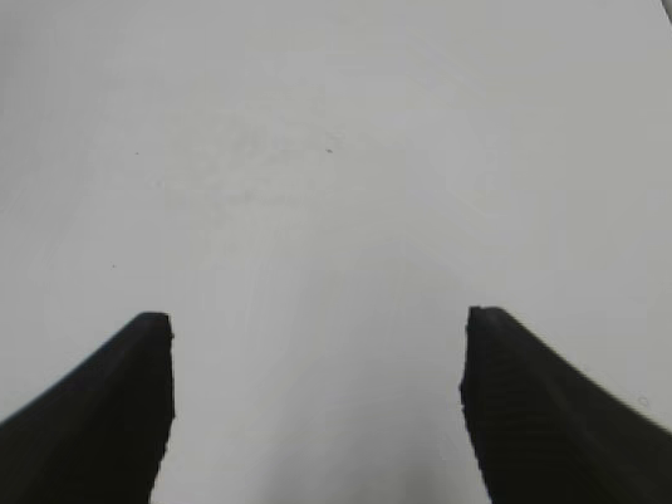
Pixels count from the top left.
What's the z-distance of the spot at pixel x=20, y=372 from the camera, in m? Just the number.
0.35
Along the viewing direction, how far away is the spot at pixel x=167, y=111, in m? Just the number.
0.48
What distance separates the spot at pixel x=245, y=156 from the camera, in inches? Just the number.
18
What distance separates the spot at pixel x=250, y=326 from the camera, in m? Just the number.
0.37
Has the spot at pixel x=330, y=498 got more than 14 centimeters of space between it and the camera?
yes
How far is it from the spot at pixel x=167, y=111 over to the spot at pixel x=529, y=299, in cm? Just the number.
30
